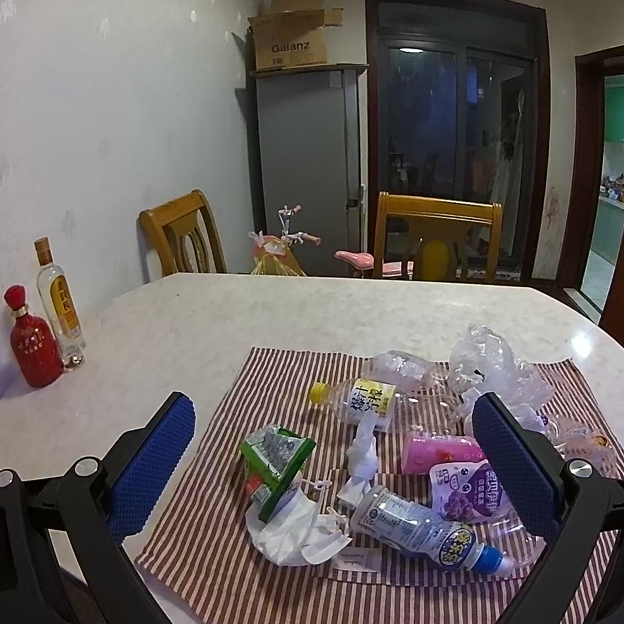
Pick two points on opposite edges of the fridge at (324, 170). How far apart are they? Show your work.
True size: about 58.1 cm
Opposite edges: (261, 172), (361, 170)
Apparent size = sqrt((361 - 261)^2 + (172 - 170)^2) = 100 px
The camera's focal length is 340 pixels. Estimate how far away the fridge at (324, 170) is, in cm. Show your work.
Depth = focal length * true size / apparent size = 340 * 58.1 / 100 = 197.5 cm
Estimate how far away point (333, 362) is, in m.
0.591
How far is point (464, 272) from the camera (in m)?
1.070
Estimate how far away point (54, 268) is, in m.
0.523
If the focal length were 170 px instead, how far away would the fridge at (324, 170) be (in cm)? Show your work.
Depth = focal length * true size / apparent size = 170 * 58.1 / 100 = 98.8 cm
